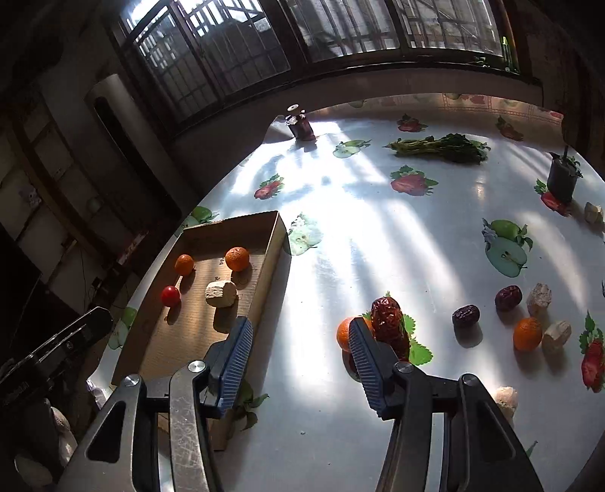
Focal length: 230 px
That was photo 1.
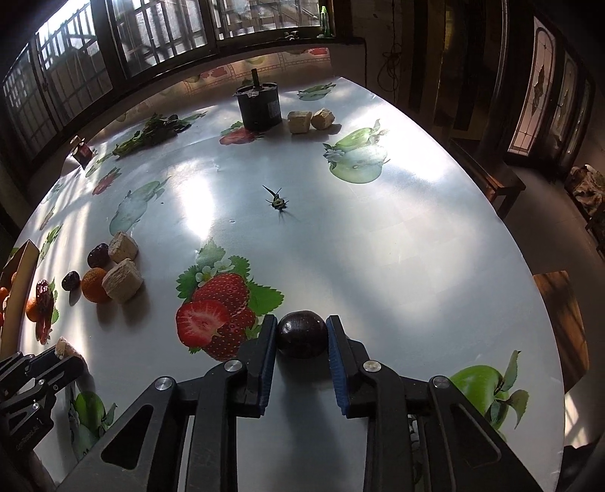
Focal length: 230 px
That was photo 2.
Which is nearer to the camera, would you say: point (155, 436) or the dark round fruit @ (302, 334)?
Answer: point (155, 436)
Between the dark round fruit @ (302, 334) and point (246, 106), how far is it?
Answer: 1.0 feet
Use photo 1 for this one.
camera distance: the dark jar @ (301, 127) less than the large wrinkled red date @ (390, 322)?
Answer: no
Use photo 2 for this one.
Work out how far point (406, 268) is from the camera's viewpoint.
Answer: 0.5 feet
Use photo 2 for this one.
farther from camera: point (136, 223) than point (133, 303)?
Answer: yes
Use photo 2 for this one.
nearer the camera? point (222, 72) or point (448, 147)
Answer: point (222, 72)
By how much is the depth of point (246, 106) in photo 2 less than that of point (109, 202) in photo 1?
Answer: 3.7 feet
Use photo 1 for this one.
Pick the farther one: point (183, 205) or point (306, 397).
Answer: point (183, 205)
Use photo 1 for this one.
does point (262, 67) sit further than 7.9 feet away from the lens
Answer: no
